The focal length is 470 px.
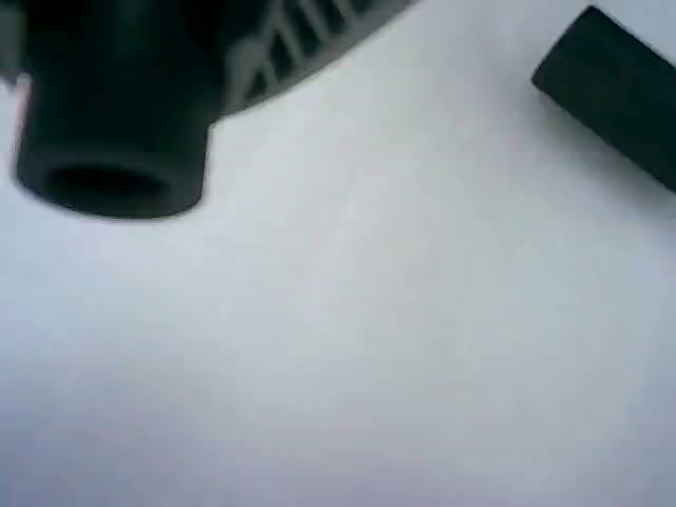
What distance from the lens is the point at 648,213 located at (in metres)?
0.18

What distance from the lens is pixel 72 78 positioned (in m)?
0.06

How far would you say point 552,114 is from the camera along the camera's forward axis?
0.16 meters

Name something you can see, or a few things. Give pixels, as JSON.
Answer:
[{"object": "black sleeve", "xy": [111, 158]}]

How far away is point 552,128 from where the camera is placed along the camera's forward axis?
0.17 m

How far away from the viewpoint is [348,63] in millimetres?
158

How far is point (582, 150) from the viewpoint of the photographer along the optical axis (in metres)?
0.17

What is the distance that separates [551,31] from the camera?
0.15 m

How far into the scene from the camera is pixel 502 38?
154 millimetres
